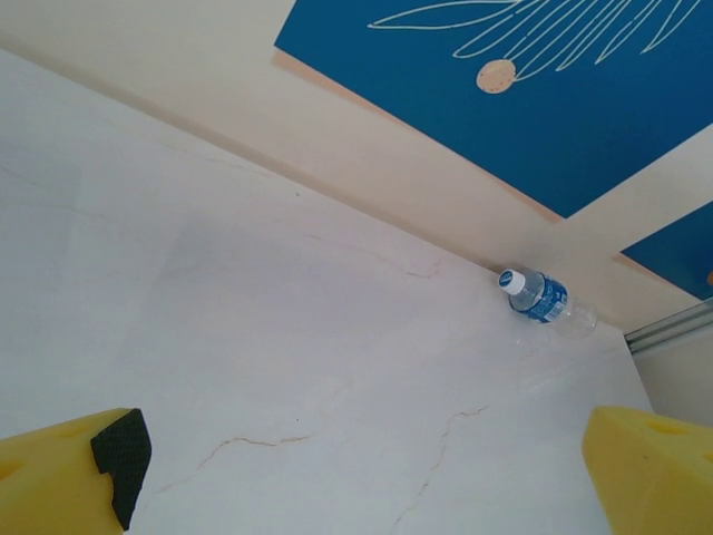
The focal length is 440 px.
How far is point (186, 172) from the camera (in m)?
0.420
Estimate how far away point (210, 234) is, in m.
0.400
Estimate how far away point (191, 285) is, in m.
0.363
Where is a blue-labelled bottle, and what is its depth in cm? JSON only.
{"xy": [540, 298], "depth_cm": 58.0}
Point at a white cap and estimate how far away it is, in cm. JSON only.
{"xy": [510, 281], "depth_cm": 58.2}
